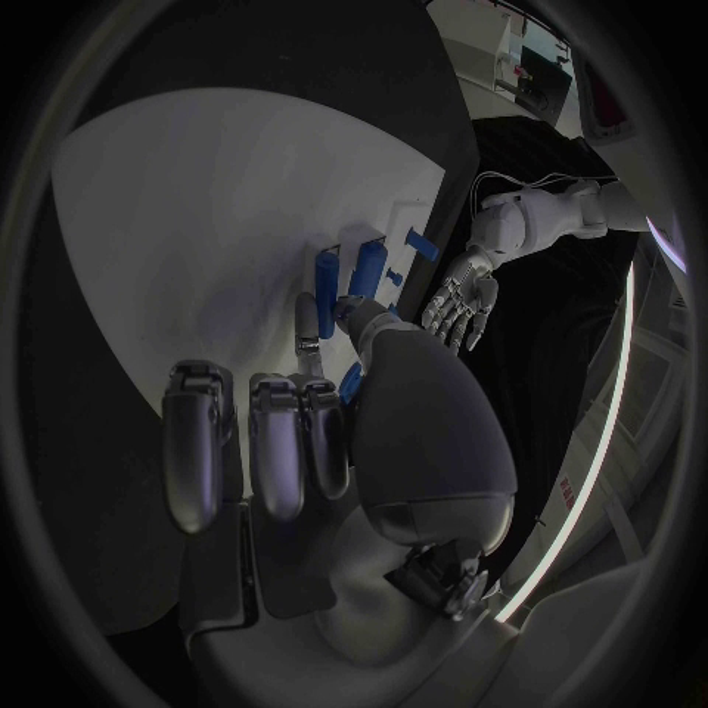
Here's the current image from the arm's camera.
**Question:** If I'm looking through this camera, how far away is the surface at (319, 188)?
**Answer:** Around 11 centimetres.

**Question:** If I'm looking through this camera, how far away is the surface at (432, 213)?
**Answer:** Around 33 centimetres.

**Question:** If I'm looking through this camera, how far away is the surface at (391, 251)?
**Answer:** Around 24 centimetres.

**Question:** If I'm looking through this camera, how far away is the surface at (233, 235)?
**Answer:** Around 8 centimetres.

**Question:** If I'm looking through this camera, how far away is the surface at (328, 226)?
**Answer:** Around 13 centimetres.

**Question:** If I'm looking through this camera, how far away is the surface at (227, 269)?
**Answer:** Around 9 centimetres.

